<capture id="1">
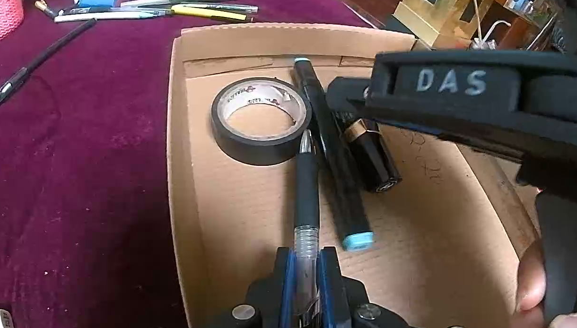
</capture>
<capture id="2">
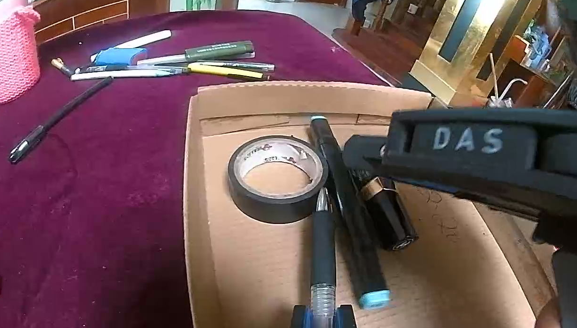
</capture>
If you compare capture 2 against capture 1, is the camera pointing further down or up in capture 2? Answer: up
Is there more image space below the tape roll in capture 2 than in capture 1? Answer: no
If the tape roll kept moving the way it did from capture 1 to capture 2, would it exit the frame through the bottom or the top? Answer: the bottom
